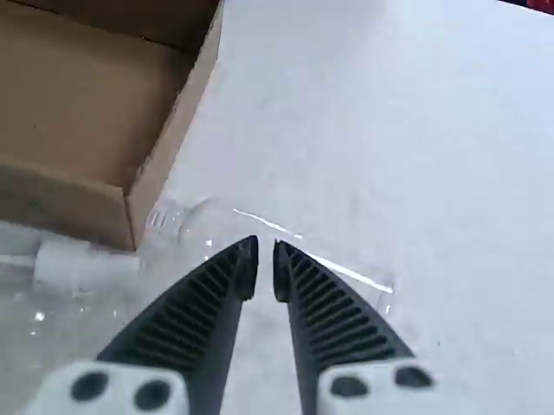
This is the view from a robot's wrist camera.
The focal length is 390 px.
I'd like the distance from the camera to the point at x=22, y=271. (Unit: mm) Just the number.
172
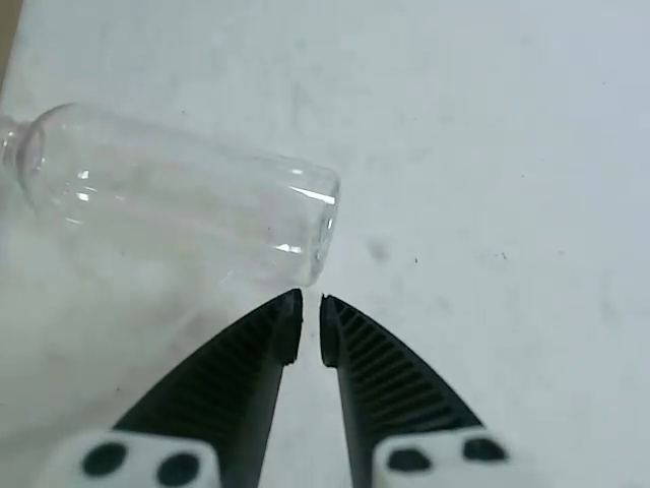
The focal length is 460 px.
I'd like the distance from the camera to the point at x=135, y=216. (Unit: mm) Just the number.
180
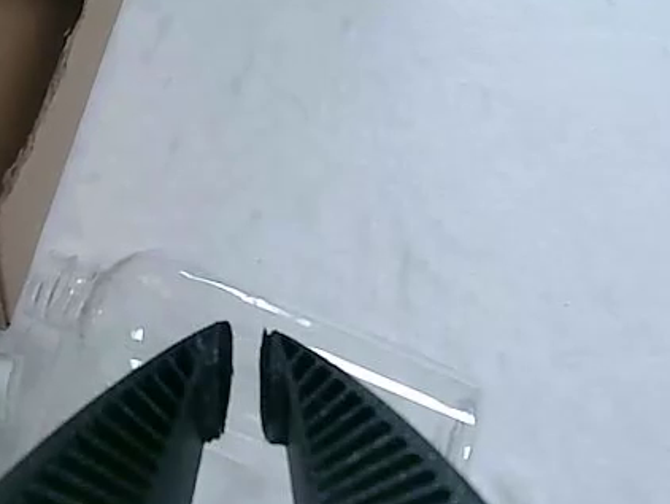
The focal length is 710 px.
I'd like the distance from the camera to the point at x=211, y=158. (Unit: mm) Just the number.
235
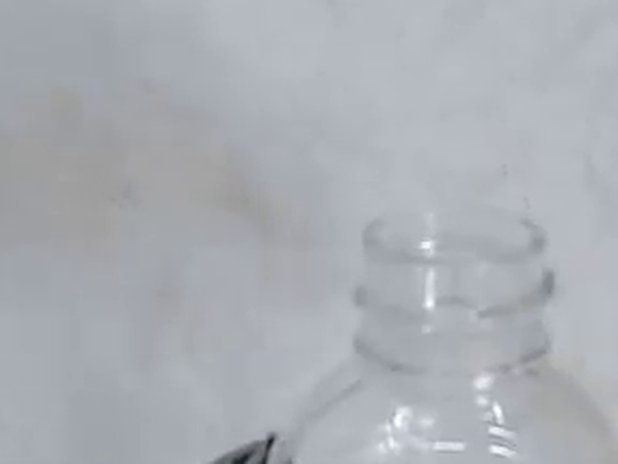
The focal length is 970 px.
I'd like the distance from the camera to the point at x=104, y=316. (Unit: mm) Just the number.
192
